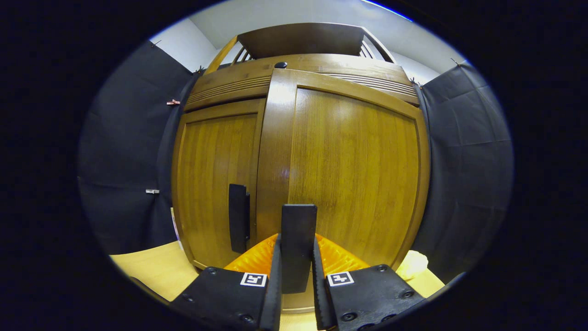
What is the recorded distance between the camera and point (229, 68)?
274mm

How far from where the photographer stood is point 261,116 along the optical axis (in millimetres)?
246

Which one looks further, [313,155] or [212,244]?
[212,244]

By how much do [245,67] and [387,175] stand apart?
0.396m

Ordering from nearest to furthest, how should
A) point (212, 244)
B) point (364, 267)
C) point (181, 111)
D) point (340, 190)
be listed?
point (364, 267), point (340, 190), point (212, 244), point (181, 111)

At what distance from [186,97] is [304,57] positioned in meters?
1.008

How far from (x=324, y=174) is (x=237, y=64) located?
0.386 m

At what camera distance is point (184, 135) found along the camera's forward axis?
0.904 ft

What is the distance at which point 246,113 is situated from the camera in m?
0.251

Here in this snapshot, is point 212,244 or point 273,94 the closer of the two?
point 273,94

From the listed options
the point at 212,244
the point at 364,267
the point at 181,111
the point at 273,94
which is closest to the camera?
the point at 364,267

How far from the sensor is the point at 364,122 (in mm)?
172

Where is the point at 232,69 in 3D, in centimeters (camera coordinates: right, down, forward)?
(-16.2, -29.4, 27.1)

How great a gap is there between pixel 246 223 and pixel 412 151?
0.310 meters

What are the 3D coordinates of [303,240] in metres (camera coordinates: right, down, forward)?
(0.008, 0.068, 0.111)

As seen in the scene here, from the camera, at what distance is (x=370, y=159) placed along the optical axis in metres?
0.176

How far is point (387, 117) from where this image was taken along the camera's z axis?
0.176 m

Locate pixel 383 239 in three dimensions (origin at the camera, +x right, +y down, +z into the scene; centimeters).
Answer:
(14.9, 13.5, 18.8)

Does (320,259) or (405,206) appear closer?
(320,259)

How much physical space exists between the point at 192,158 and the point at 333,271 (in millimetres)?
336

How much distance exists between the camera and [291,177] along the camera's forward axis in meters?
0.160

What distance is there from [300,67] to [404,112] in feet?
0.743

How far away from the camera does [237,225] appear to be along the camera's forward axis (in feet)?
0.690
